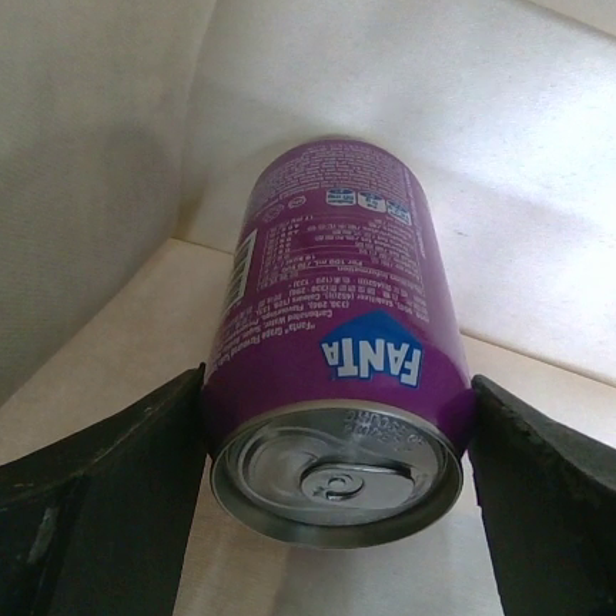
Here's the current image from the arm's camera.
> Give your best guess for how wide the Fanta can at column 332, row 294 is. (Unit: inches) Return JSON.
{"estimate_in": 2.2}
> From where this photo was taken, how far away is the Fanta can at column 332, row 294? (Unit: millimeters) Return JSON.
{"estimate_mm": 120}
